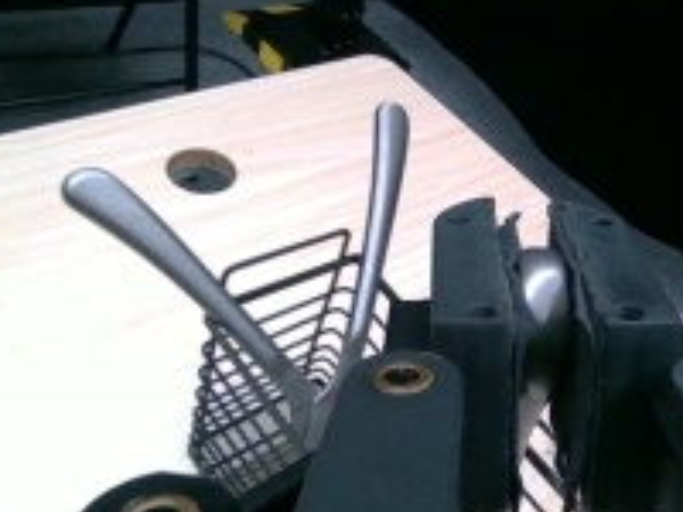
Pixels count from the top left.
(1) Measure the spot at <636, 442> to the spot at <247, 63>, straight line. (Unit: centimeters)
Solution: Straight line: 179 centimeters.
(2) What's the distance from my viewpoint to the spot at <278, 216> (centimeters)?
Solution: It's 54 centimeters away.
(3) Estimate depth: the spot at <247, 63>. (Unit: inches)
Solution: 70 inches.
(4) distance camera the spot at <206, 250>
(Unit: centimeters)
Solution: I'd estimate 51 centimeters.
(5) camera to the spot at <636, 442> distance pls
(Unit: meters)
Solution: Estimated at 0.08 meters.
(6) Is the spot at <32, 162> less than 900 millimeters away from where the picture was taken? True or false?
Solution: true
